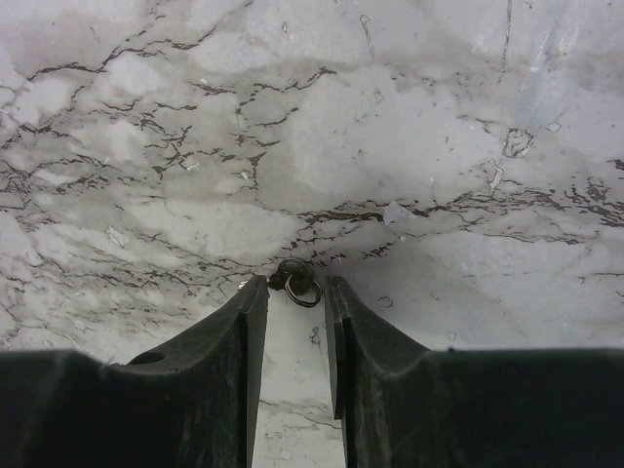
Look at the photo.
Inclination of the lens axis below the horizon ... 62 degrees
